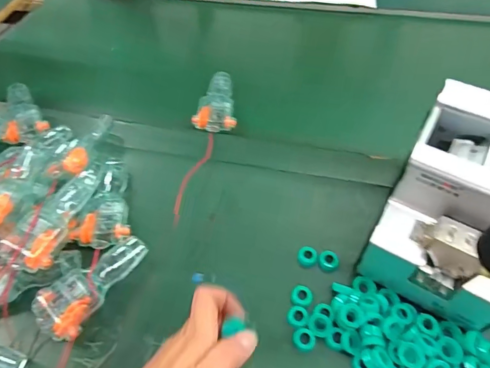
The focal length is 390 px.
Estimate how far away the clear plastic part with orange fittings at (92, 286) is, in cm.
41.8
